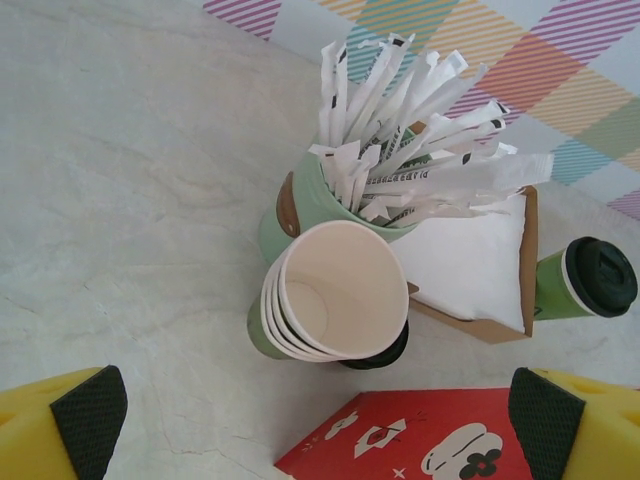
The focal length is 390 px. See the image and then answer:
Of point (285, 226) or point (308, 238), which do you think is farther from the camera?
point (285, 226)

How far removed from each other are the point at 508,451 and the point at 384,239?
152 millimetres

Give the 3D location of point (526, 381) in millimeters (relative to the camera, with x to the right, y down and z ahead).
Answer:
(48, 32, 88)

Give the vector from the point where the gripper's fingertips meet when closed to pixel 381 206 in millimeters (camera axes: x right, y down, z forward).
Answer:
(43, -58, 162)

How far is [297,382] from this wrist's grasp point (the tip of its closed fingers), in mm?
293

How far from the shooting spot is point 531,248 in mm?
480

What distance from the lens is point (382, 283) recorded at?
28.0 centimetres

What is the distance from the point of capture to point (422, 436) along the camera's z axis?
8.81 inches

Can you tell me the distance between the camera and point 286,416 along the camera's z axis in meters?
0.354

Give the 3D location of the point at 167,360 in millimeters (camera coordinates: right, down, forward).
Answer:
(-125, 102, 334)

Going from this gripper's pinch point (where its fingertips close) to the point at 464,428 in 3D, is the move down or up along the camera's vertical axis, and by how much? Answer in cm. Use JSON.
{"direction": "down", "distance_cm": 6.6}

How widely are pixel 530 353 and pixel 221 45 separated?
0.540 m

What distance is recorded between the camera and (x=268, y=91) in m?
0.478

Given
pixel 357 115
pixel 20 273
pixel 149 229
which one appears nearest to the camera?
pixel 357 115

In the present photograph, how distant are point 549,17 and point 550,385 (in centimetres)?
48.2

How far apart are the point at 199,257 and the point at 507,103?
44.7cm

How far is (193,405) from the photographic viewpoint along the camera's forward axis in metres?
0.329

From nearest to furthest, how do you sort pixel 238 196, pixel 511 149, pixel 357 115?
pixel 511 149 < pixel 357 115 < pixel 238 196

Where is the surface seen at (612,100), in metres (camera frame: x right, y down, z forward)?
(0.378, -0.179, 0.493)

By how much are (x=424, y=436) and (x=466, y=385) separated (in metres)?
0.245

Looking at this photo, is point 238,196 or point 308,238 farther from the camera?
point 238,196

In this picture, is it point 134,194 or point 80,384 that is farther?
point 134,194

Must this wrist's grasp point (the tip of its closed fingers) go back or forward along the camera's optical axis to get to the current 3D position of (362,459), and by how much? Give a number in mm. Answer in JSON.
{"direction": "forward", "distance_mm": 145}

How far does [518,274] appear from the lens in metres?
0.471

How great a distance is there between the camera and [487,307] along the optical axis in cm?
43.1

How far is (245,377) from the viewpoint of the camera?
35.2cm

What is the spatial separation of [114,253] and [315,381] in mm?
219
